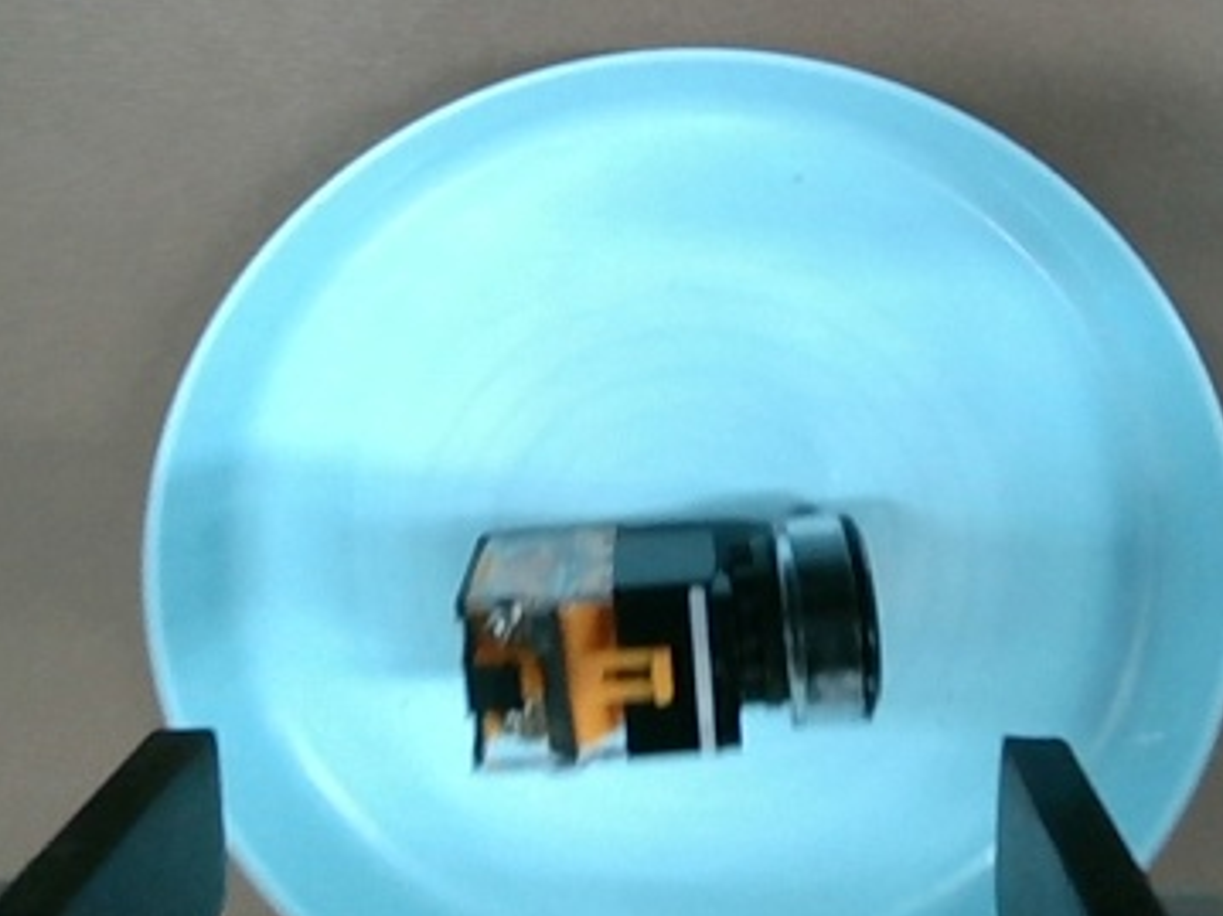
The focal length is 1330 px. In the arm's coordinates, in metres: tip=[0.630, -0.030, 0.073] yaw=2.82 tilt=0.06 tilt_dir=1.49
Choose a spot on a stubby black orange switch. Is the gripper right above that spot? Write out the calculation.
Stubby black orange switch: pixel (666, 652)
Spot straight below the gripper: (622, 664)
Error right in the picture ~ 0.007 m
Error up in the picture ~ 0.002 m
Picture right, in the arm's axes = (cos(yaw), sin(yaw)) = (cos(2.82), sin(2.82)) = (-0.949, 0.316)
Picture up, in the arm's axes = (-sin(yaw), cos(yaw)) = (-0.316, -0.949)
Move = error right * picture right + error up * picture up = 0.007 * (-0.949, 0.316) + 0.002 * (-0.316, -0.949) = (-0.007, 0.000) m
Goal = tip + move = (0.630, -0.030) + (-0.007, 0.000) = (0.623, -0.030) m
Length of the move = sqrt((-0.007)**2 + 0.000**2) = 0.007 m
Lined up (within 0.02 m)? 0.007 < 0.02, so yes
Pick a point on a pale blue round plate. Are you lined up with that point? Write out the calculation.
Pale blue round plate: pixel (342, 400)
Spot straight below the gripper: (622, 664)
Error right in the picture ~ -0.048 m
Error up in the picture ~ 0.038 m
Picture right, in the arm's axes = (cos(yaw), sin(yaw)) = (cos(2.82), sin(2.82)) = (-0.949, 0.316)
Picture up, in the arm's axes = (-sin(yaw), cos(yaw)) = (-0.316, -0.949)
Move = error right * picture right + error up * picture up = -0.048 * (-0.949, 0.316) + 0.038 * (-0.316, -0.949) = (0.034, -0.051) m
Goal = tip + move = (0.630, -0.030) + (0.034, -0.051) = (0.664, -0.081) m
Length of the move = sqrt(0.034**2 + (-0.051)**2) = 0.061 m
Lined up (within 0.02 m)? 0.061 >= 0.02, so no
